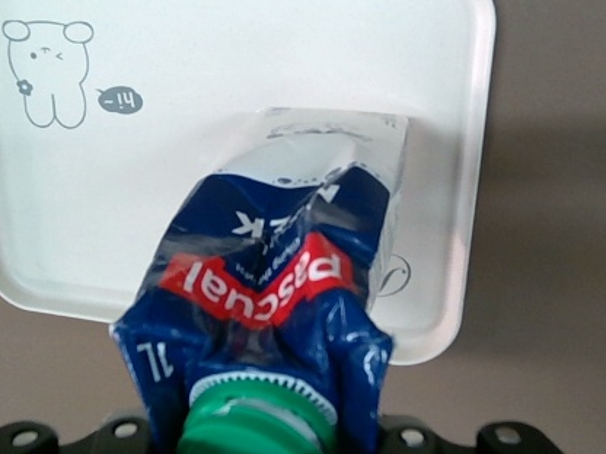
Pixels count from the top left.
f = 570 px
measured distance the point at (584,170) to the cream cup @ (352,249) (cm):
Not in frame
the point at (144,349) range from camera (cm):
12
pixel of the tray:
(271,35)
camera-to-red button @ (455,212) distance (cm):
Red button not visible
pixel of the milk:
(271,269)
